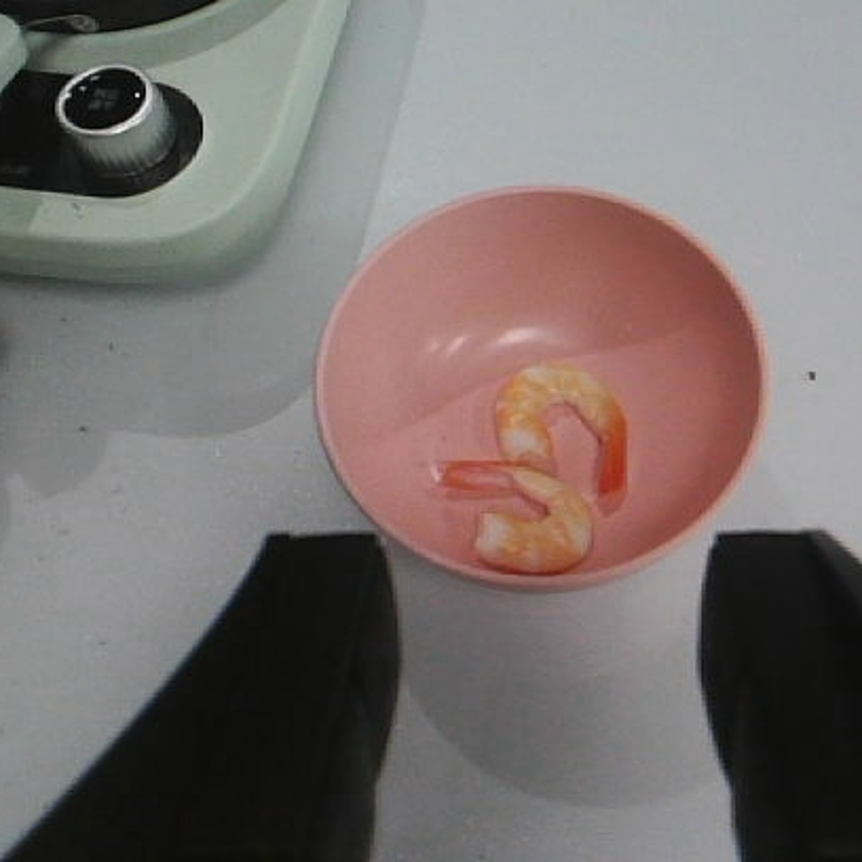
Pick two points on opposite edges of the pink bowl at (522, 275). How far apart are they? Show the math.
Actual size ≈ 13.0 cm
Edge pixels: (347, 289), (734, 483)
Size in pixels = sqrt((734 - 347)^2 + (483 - 289)^2) = 433 px
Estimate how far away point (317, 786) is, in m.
0.078
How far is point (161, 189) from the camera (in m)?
0.345
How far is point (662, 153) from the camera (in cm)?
42.6
